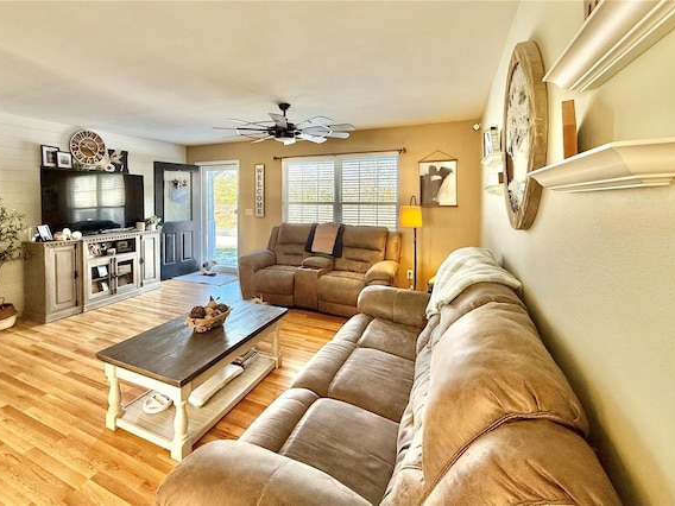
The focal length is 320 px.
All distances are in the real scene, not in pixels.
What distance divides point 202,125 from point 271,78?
6.98 feet

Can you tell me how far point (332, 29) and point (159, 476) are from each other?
8.86 feet

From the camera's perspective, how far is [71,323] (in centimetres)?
357

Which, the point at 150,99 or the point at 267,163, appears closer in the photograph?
the point at 150,99

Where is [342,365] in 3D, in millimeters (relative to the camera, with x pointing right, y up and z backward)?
(26, -636, -1833)

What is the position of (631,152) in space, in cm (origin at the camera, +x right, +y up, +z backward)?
(46, 16, -53)

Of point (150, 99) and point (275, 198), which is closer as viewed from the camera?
point (150, 99)

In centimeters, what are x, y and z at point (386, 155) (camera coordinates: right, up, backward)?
(70, 142, -472)

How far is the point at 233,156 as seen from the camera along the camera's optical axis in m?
5.76

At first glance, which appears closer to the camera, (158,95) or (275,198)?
(158,95)

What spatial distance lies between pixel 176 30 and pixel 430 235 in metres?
3.68

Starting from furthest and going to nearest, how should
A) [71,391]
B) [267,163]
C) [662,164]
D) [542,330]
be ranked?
1. [267,163]
2. [71,391]
3. [542,330]
4. [662,164]

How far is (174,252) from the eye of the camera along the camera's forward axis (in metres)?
5.76

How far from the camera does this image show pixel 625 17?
1.84 feet

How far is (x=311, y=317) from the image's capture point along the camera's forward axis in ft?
12.9

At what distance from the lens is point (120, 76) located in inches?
105

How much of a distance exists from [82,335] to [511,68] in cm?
426

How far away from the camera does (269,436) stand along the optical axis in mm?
1252

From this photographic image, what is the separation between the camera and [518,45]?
4.88ft

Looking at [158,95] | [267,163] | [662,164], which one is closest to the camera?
[662,164]

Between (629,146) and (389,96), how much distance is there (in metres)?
3.12

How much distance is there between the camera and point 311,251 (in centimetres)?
467

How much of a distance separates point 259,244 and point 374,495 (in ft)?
16.3
